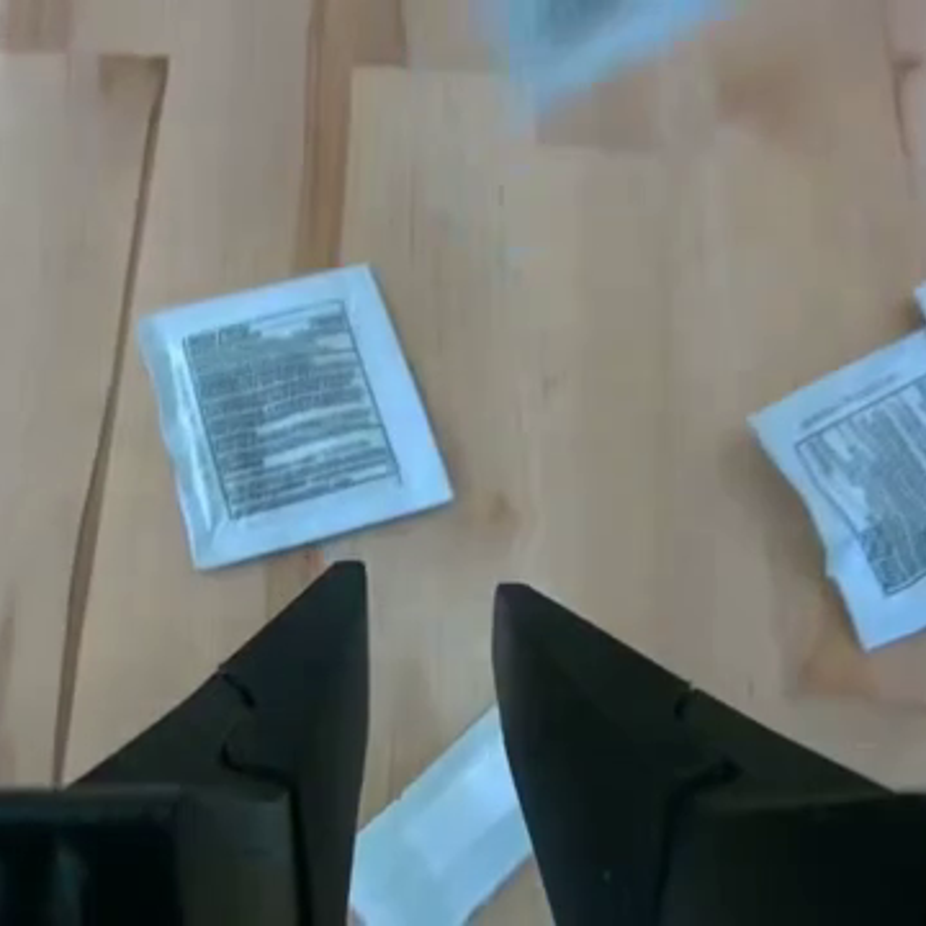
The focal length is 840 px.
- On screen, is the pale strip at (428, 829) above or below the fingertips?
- Below
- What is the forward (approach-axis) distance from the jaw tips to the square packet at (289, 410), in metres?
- About 0.065m
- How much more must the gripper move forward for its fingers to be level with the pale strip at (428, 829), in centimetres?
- About 1.7cm
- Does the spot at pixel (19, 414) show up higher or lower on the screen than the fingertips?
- Higher
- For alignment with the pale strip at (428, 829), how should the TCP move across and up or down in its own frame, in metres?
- Right 0.003m / down 0.052m
